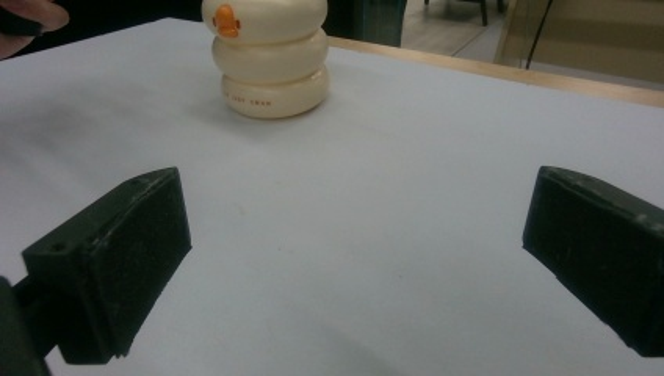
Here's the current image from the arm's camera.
### depth from camera for the spot at pixel (146,63)
Answer in inches.
17.0

### Between the spot at pixel (375,260) and the spot at pixel (207,57), how much farther out is the latter? Answer in inches.
10.2

### Can you tell how far the cup at (270,60) is from the camera? Answer in inches.
10.6

